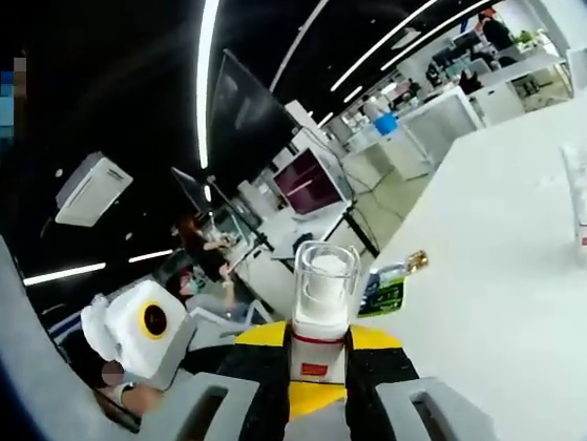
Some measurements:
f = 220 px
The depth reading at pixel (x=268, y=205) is 513.5 cm.
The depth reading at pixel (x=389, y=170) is 369.3 cm.
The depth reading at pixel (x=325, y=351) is 9.8 cm.
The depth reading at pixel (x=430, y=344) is 26.0 cm.
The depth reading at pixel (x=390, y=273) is 49.2 cm.
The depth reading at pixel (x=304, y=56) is 304.9 cm.
